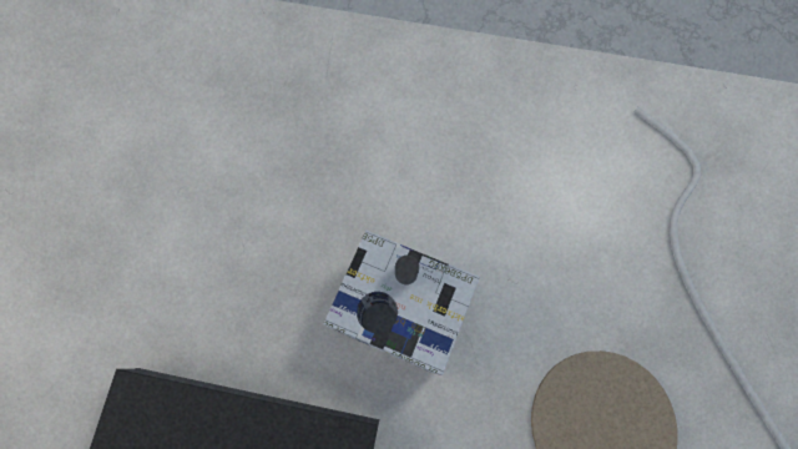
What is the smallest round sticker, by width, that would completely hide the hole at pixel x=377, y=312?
around 23 mm

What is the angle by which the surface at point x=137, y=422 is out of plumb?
around 90°

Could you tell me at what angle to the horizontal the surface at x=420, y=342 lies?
around 0°

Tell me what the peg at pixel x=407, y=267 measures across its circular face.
around 13 mm

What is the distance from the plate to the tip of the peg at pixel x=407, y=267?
around 19 mm

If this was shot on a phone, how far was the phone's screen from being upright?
around 75°

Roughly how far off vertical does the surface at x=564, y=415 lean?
around 90°

